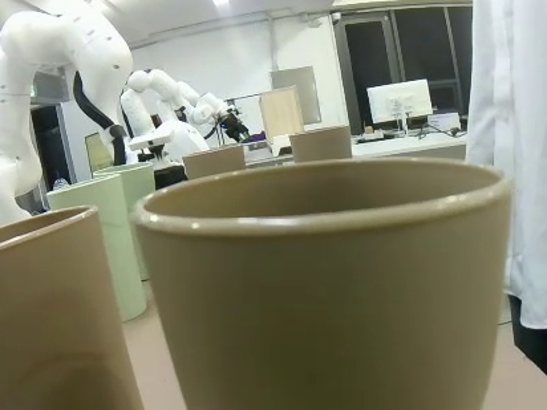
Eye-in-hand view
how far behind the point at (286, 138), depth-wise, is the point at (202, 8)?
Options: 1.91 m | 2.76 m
2.76 m
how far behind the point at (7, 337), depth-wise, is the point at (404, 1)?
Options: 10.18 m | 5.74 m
5.74 m
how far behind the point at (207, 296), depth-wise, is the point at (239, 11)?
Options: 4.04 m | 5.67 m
5.67 m
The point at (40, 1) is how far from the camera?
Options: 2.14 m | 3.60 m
3.60 m
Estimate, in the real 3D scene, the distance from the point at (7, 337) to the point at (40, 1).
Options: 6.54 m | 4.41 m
4.41 m
